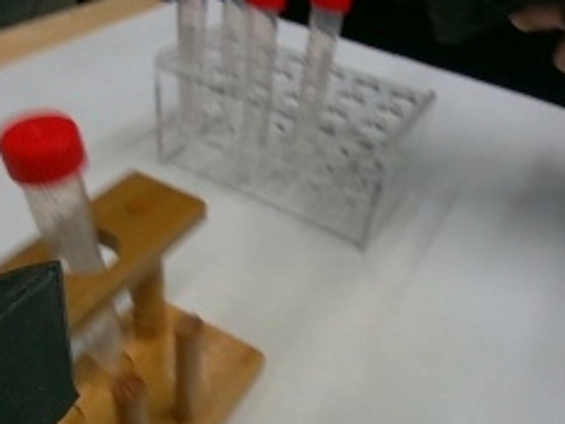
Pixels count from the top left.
If the cap at (40, 140) rolls and bumps the red-capped plastic test tube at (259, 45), does the red-capped plastic test tube get pushed left or right as the camera sees it?
right
If the picture were gradually cropped from its left side, which of the red-capped plastic test tube or the cap at (40, 140) would survive longer?
the red-capped plastic test tube
If this photo were turned upside down, which would then appear lower in it: the cap at (40, 140) or the red-capped plastic test tube?
the red-capped plastic test tube
Would a line sliding down from the top of the photo reach the red-capped plastic test tube before the cap at (40, 140)?
yes
